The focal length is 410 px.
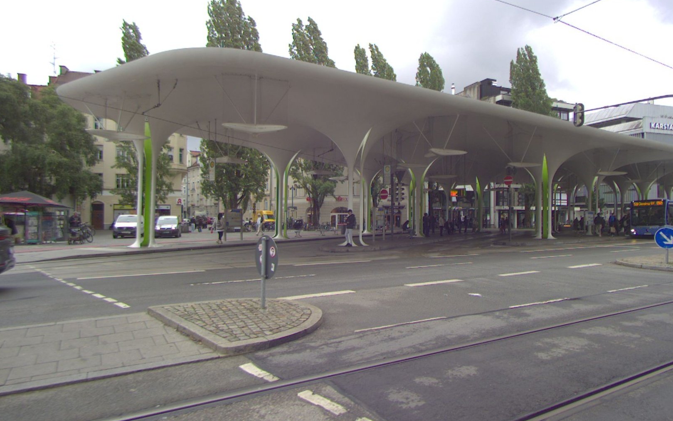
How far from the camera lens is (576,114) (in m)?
17.9

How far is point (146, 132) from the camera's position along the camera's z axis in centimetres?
1782

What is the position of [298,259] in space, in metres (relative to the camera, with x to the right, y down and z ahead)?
(-1.28, 1.56, 13.67)

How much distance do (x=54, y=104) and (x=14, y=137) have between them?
5.05 m

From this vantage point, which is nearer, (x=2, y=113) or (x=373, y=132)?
(x=373, y=132)

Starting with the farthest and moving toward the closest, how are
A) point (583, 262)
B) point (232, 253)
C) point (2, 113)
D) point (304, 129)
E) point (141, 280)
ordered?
point (2, 113), point (304, 129), point (232, 253), point (583, 262), point (141, 280)

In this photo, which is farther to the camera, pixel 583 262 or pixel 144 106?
pixel 144 106

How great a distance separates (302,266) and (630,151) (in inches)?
1280

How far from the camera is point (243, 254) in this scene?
52.3 ft

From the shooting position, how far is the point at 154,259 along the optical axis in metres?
13.6

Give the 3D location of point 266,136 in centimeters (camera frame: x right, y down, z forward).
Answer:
(-461, -470, 2697)

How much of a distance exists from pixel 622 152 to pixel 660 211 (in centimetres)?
528

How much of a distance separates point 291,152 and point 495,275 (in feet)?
70.3

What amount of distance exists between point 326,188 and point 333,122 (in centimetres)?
3586

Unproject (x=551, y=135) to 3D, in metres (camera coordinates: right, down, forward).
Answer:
(13.94, -4.67, 26.37)

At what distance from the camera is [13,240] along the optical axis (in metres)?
7.86

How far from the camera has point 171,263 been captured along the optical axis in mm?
12246

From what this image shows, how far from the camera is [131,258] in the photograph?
13979mm

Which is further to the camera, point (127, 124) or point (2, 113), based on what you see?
point (2, 113)

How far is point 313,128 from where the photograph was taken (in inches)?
1013

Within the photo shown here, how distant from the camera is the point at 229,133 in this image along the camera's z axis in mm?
26417

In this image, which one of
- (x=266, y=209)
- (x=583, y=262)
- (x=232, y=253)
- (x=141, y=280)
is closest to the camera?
(x=141, y=280)

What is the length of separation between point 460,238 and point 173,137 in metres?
43.2
